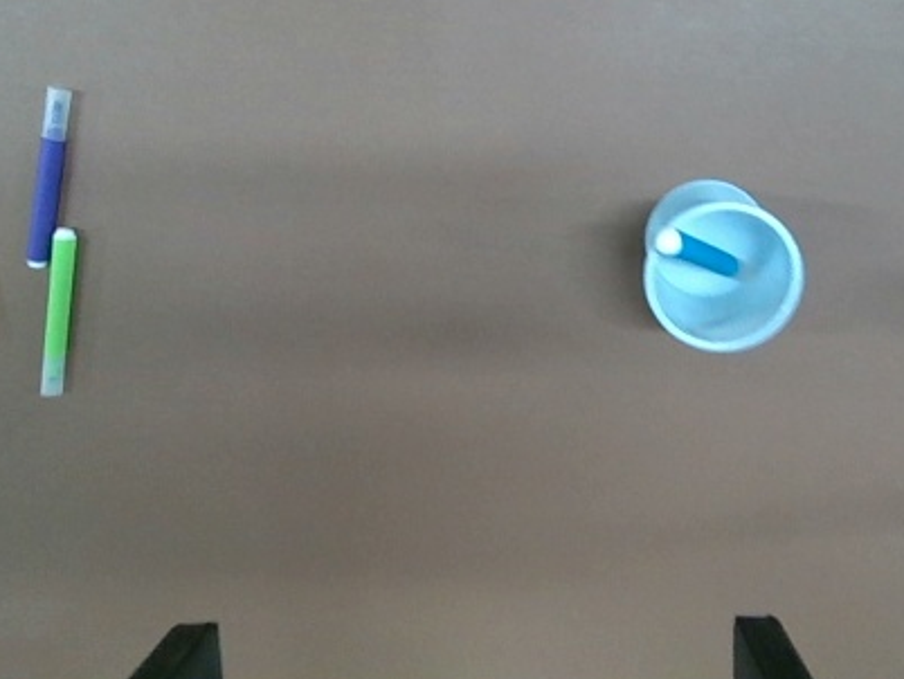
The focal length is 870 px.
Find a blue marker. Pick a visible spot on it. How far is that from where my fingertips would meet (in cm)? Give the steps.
Where the fingertips would meet: pixel (478, 637), depth ≈ 16.4 cm
Blue marker: pixel (59, 97), depth ≈ 59.5 cm
Ahead = object depth − fingertip depth = 59.5 − 16.4 = 43.1 cm
Right of the fingertips ≈ -31.7 cm
Down from the fingertips ≈ -21.3 cm
Total distance = √(ahead² + right² + down²) = √(43.1² + (-31.7)² + (-21.3)²) = 57.6 cm
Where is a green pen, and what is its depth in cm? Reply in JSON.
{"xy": [64, 243], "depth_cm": 62.1}
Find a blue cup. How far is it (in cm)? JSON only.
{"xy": [713, 311], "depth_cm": 57.0}
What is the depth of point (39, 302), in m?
0.647
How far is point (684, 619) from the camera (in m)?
0.680
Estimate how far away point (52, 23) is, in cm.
58.9
